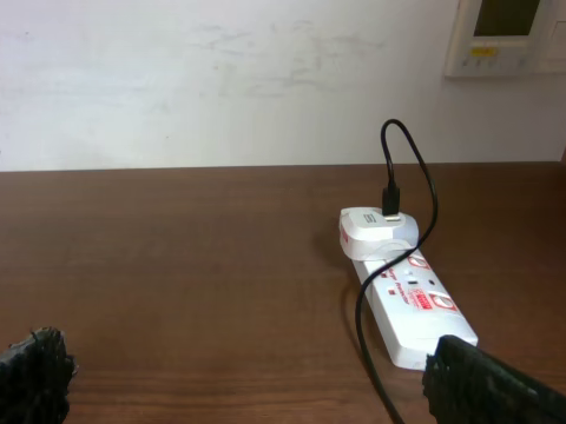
Query: From the jaws, how far left or right is the white adapter @ column 416, row 312?
Result: Right by 129 mm.
Query: I need the approach-axis distance from the fingertips to the white adapter @ column 416, row 312.
Result: Approximately 171 mm.
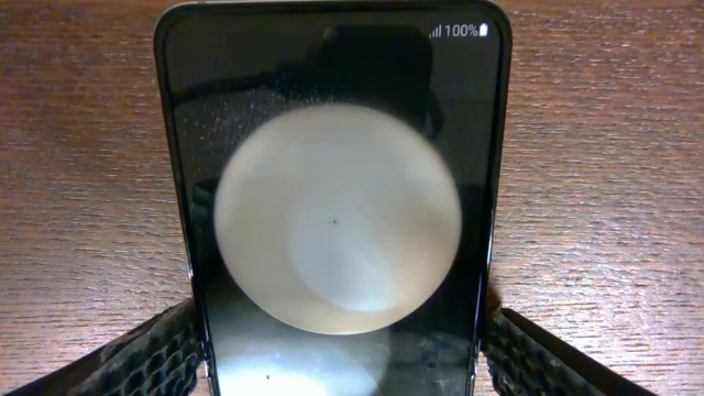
Query: From the jaws, how far left or right is the phone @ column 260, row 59?
Result: Left by 18 mm.
Query: I need the approach-axis distance from the fingertips to the phone.
Result: Approximately 7 mm.
